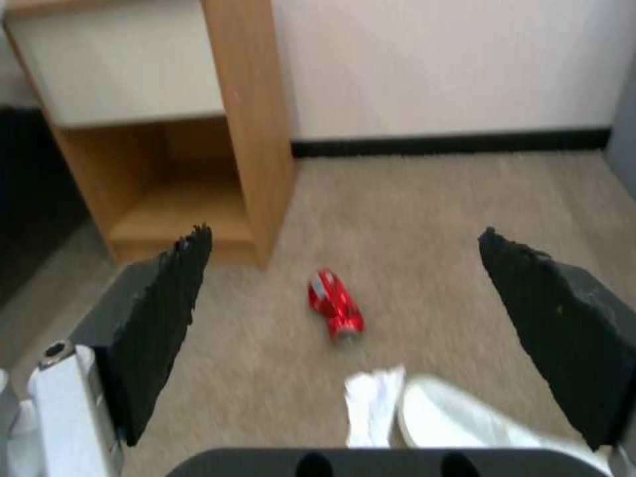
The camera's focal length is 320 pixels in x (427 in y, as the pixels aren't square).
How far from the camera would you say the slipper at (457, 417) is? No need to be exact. 44cm
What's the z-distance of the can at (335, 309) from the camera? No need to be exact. 58cm
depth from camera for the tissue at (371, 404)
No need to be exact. 49cm
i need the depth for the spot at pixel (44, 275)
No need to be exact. 80cm
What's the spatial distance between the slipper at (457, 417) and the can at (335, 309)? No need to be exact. 23cm
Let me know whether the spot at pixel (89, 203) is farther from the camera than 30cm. yes
